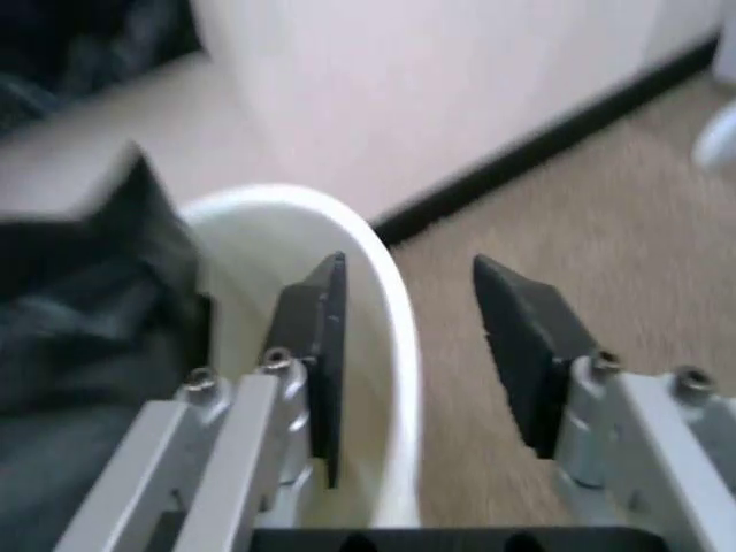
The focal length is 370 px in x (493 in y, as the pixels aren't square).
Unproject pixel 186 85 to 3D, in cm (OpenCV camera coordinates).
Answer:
(-19.2, -15.7, 40.4)

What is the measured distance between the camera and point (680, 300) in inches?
17.46

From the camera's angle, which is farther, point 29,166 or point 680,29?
point 680,29

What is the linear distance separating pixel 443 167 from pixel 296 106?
227mm

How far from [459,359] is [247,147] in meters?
0.330

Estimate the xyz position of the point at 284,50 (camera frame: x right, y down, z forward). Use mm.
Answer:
(-88, -192, 418)

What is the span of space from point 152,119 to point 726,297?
0.678 m

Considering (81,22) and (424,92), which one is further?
(424,92)

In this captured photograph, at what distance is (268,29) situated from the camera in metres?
0.404

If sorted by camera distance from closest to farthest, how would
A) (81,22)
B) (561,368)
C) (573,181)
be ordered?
(561,368), (81,22), (573,181)

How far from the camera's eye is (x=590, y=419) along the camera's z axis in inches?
3.28

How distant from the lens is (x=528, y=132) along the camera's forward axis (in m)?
0.569

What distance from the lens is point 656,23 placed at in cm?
55.2

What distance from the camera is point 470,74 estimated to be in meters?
0.499

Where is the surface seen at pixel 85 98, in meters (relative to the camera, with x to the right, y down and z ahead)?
(-0.261, -0.126, 0.346)

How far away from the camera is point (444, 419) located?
437 mm

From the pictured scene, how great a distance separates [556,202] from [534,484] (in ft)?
1.148

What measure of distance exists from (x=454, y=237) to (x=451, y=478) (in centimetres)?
29.2

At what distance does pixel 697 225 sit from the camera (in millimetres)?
496

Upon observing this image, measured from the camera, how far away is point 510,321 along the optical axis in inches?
4.34

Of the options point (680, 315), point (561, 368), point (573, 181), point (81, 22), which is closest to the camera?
point (561, 368)

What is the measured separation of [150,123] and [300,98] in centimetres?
16.9

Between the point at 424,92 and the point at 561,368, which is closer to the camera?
the point at 561,368
